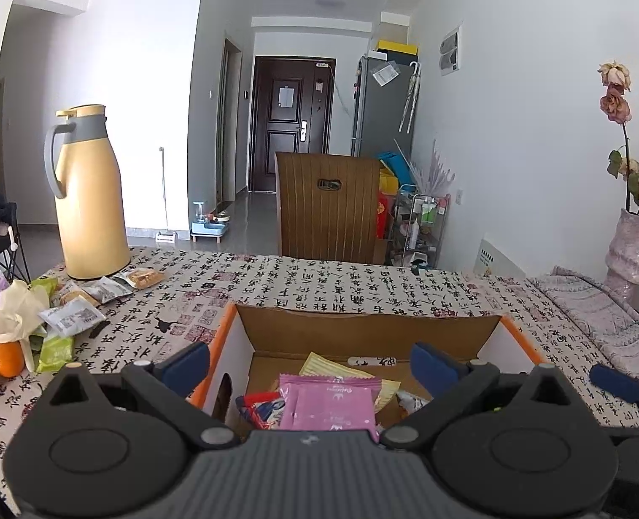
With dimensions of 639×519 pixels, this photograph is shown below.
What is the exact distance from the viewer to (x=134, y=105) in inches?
85.80

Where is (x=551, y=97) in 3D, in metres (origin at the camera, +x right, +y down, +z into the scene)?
(0.902, -0.630, 0.849)

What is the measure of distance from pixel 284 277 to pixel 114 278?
308 mm

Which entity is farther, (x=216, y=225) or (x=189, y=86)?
(x=216, y=225)

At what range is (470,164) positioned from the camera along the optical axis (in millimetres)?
1632

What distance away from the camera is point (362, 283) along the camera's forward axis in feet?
1.819

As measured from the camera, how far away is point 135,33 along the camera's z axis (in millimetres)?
1901

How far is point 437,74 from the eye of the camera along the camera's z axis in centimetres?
208.0

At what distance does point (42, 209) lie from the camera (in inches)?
99.42

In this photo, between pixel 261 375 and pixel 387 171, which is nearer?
pixel 261 375

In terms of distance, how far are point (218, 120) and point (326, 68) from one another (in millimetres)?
1930

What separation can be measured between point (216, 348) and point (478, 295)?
19.11 inches

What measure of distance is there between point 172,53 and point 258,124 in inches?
91.63

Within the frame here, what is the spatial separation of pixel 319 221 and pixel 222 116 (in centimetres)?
287.6

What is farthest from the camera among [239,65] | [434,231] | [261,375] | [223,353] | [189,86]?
[239,65]

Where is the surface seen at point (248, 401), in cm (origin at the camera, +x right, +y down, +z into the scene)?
(-6.0, 12.0, 24.3)

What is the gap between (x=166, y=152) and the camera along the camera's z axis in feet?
7.804

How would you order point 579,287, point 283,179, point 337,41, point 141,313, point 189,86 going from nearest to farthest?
point 141,313 < point 579,287 < point 283,179 < point 189,86 < point 337,41

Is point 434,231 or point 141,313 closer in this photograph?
point 141,313

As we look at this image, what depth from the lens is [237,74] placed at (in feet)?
11.169

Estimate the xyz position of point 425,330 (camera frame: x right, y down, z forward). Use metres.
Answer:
(0.123, 0.081, 0.343)

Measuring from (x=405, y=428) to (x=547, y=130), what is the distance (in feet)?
4.395

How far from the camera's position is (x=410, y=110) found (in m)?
2.677
